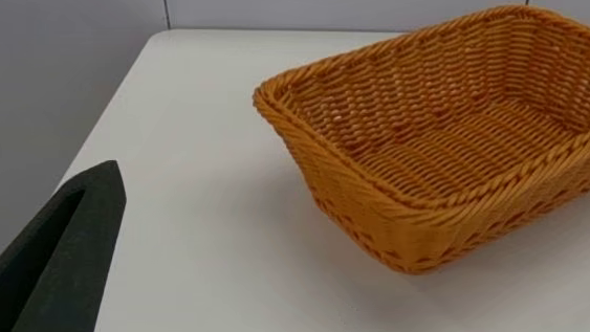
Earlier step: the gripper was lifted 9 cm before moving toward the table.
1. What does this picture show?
It shows an empty woven basket on a white surface, with a dark gripper finger at the lower left.
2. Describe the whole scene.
An empty orange-brown woven basket sits on a plain white surface, with its right side cut off by the edge of the photo. A dark, pointed gripper finger reaches in from the lower left. Behind the surface and to its left are smooth grey panels.
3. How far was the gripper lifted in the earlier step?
The gripper was lifted 9 cm.
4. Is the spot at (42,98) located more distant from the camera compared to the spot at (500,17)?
yes
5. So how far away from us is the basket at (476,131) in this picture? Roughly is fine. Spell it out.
fifty-nine centimetres
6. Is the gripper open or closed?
Can't tell; only one finger is visible.
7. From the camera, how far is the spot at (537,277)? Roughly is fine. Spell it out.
forty-four centimetres
